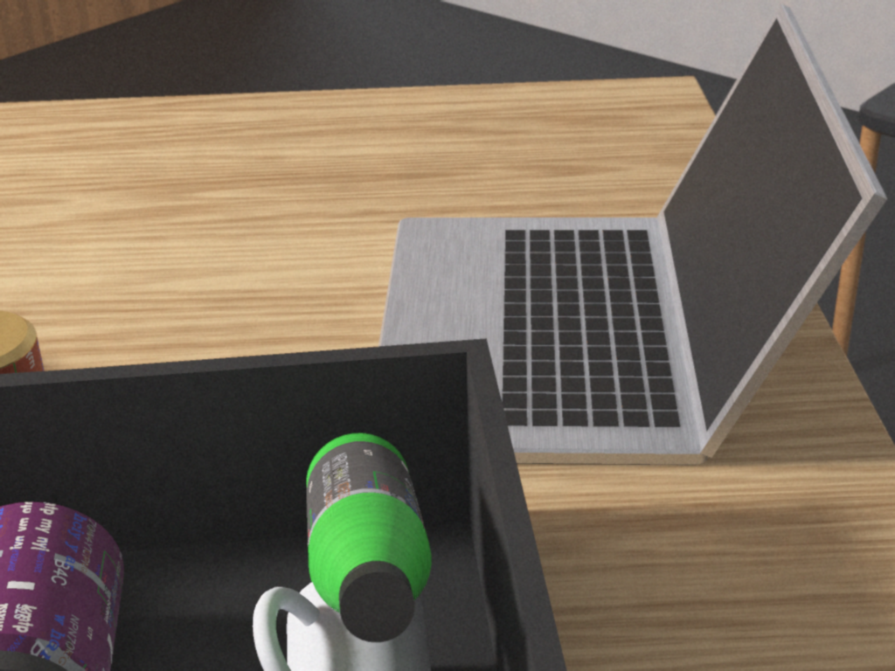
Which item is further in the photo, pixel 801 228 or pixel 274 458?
pixel 801 228

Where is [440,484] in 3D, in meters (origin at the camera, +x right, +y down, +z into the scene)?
(-0.004, 0.084, 0.781)

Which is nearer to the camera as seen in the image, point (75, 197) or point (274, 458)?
point (274, 458)

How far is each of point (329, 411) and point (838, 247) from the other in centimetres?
29.3

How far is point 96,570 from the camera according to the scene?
671 mm

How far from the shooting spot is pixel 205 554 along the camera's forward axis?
30.66 inches

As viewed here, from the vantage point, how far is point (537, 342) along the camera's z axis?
942 mm

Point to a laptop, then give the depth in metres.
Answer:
(659, 290), 1.001 metres

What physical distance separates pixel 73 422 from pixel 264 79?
9.093ft

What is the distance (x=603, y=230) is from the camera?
1080mm

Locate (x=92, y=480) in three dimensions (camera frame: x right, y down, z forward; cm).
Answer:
(-19.4, 8.0, 75.5)

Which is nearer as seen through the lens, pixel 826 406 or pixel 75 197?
pixel 826 406

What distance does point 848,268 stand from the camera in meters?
2.131

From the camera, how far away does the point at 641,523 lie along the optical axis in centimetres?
79.8

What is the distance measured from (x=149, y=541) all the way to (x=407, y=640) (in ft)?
0.688

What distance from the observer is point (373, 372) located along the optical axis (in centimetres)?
73.6

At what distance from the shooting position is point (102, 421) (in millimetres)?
735

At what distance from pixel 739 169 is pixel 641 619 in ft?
1.184
